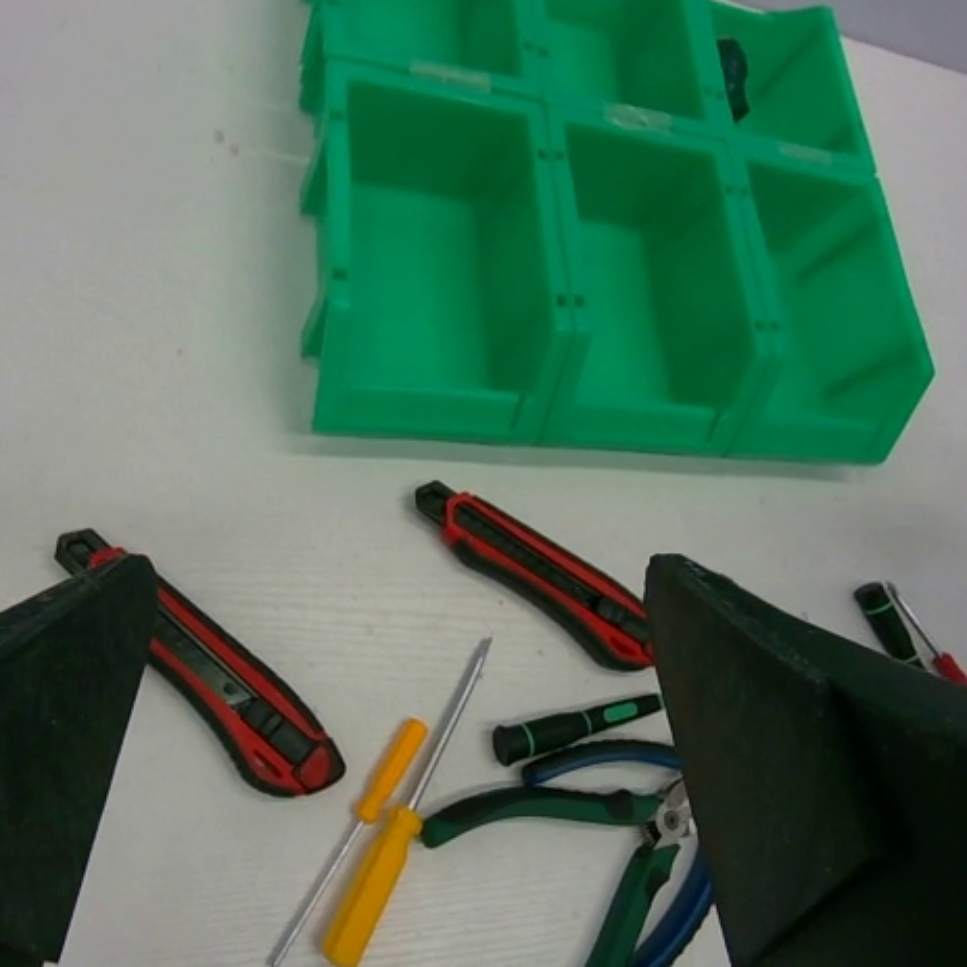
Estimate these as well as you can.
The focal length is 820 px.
To reach the yellow screwdriver at [372, 876], the hand has to go left.
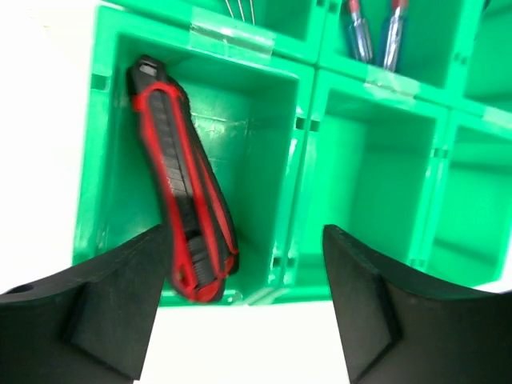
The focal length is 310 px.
To reach the red-and-black utility knife at [183, 184], the hand has to go left.
